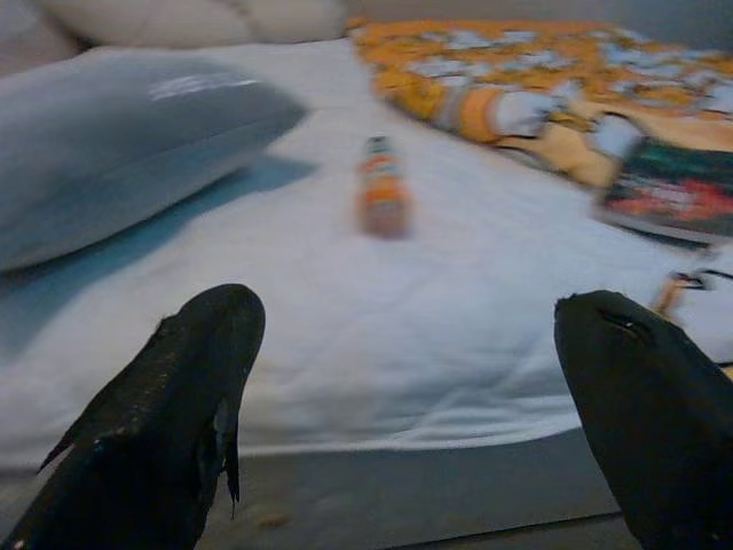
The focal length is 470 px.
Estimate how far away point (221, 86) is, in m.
0.509
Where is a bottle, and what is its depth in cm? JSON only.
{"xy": [383, 194], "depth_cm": 48.9}
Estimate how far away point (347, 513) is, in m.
0.477
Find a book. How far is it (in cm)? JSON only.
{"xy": [670, 191], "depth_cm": 52.6}
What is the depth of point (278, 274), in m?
0.460
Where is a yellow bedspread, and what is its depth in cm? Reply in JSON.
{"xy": [561, 105], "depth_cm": 67.3}
